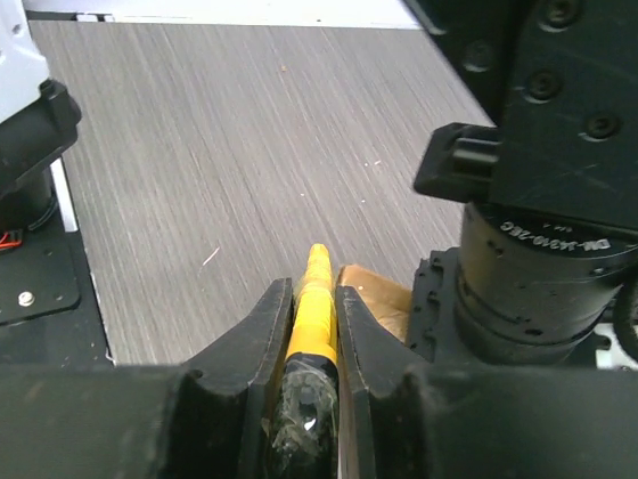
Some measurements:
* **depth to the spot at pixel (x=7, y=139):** 9.7 inches
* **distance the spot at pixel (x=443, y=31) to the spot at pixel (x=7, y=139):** 9.9 inches
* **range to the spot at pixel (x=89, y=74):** 18.3 inches
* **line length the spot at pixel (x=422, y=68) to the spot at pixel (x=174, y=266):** 19.4 inches
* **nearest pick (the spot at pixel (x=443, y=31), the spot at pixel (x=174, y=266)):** The spot at pixel (x=443, y=31)
